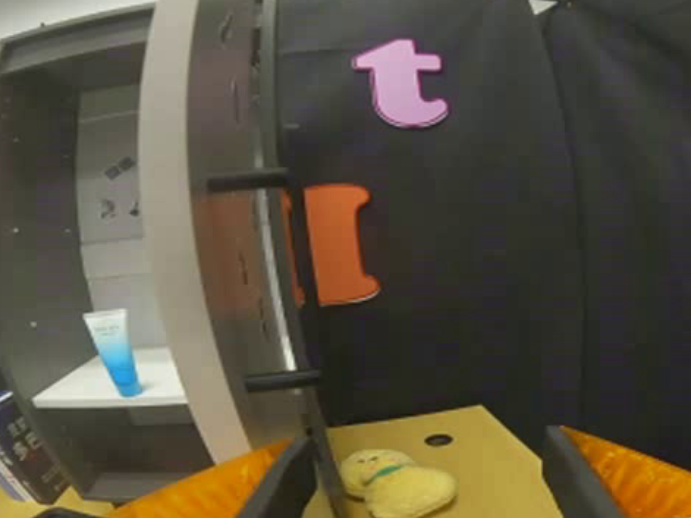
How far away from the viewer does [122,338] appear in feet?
1.780

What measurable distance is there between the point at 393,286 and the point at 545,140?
590 millimetres

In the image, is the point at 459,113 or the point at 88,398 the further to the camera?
the point at 459,113

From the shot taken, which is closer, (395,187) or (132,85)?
(132,85)

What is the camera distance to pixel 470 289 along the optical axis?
114.8 cm

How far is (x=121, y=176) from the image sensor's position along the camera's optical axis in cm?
79.6

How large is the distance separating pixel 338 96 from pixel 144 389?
2.864 feet

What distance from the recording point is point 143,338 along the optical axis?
0.815 m

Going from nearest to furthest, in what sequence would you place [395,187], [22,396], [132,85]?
[22,396]
[132,85]
[395,187]

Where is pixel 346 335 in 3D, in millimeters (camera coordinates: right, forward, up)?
(1, 1149, -210)

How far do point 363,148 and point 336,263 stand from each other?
318 millimetres

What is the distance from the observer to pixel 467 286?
114.7cm

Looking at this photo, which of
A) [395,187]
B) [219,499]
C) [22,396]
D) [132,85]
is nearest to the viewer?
[219,499]

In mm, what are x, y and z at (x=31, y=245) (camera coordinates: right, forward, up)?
(-479, 615, 29)

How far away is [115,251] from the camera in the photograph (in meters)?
0.801

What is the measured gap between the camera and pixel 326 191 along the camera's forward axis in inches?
43.58

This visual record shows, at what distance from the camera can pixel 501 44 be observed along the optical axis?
1.124m

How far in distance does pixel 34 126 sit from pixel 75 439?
1.826 feet

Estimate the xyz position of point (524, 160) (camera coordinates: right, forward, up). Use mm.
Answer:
(447, 1140, 293)

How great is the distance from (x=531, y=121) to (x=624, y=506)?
123.2 cm

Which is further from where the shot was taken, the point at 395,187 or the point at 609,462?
the point at 395,187

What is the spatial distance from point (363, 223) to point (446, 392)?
1.756 feet

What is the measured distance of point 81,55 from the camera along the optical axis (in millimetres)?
580
